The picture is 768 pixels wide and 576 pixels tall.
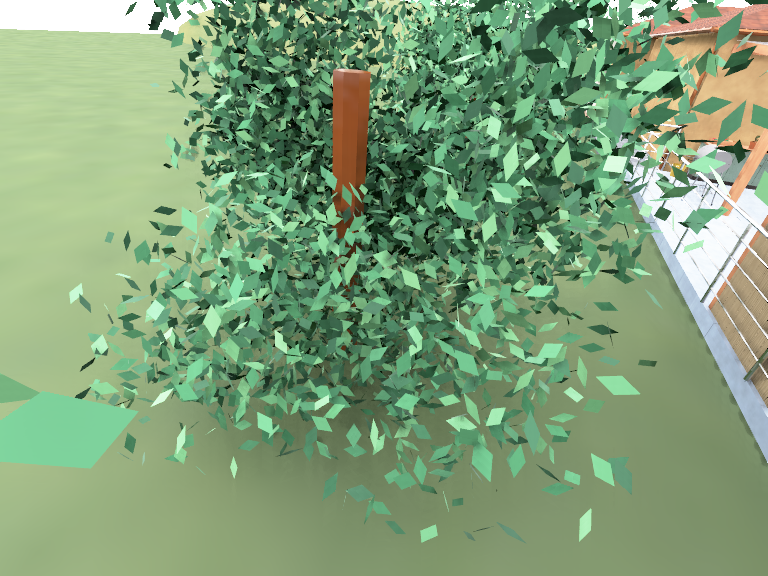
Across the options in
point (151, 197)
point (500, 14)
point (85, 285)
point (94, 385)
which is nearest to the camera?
point (500, 14)

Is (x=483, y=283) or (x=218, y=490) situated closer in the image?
(x=483, y=283)

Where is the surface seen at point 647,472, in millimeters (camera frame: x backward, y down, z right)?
(-2919, 1366, 1950)

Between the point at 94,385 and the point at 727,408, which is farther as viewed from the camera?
the point at 727,408

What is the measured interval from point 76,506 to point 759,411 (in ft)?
16.53

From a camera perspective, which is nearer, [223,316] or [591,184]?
[591,184]

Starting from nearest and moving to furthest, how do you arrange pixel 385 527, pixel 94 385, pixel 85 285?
pixel 94 385 < pixel 385 527 < pixel 85 285

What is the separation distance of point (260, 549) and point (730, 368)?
14.161 ft

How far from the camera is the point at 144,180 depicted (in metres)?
7.12

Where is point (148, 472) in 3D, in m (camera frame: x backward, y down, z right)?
(-2.634, 1.232, -1.573)

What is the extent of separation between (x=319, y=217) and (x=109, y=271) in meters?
3.56

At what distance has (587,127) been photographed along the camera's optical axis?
1958mm

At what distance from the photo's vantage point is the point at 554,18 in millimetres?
1272

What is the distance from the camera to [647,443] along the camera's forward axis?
3136 mm

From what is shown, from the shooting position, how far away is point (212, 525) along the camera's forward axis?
2.39 metres

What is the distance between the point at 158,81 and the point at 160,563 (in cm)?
2024.1

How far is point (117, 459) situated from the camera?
269.3 centimetres

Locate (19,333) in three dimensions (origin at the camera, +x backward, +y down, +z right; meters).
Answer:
(-3.634, 0.419, -3.359)

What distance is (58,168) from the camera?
7303mm

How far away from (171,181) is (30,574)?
645.3 centimetres

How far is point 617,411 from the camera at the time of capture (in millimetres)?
3392

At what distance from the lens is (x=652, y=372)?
384.3 cm

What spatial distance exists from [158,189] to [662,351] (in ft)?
25.25
